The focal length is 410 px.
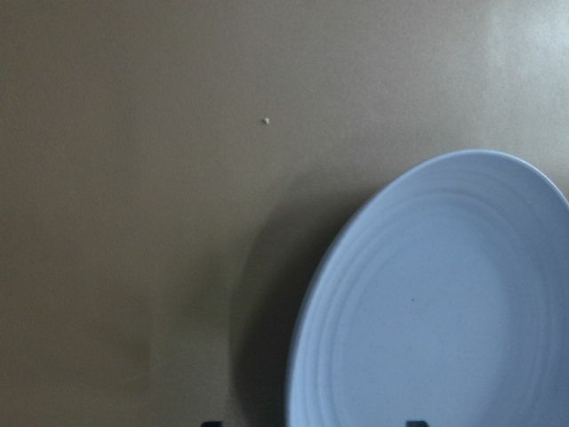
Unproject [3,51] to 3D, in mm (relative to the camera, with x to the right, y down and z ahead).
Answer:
(-100, -58, 145)

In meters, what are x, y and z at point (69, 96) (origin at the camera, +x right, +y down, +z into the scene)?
(-0.081, -0.045, 0.155)

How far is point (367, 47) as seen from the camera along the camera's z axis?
21.4 centimetres

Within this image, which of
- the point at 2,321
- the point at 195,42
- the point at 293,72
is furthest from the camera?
the point at 293,72

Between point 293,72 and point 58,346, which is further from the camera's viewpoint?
point 293,72

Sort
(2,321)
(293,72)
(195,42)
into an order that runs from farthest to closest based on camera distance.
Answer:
(293,72) > (195,42) > (2,321)

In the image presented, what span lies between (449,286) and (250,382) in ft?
0.421

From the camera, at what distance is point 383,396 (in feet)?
0.728

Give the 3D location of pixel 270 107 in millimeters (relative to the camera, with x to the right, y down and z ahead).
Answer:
(-7, -50, 191)

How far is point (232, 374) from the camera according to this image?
0.614 ft

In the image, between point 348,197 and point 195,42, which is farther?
point 348,197

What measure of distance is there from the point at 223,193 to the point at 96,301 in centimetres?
6.7

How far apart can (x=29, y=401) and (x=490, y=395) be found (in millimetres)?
251

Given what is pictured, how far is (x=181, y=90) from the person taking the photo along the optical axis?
0.173 m

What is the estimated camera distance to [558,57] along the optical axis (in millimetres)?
286

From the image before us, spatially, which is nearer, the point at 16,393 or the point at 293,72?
the point at 16,393

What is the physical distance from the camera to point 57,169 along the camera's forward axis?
15.4 cm

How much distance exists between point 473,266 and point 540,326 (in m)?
0.074

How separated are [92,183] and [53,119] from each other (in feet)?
0.088

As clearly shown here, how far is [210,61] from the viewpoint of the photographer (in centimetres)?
17.8

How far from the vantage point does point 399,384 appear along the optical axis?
0.744 feet

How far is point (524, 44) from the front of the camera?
269 millimetres

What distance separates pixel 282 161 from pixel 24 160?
10.4 centimetres
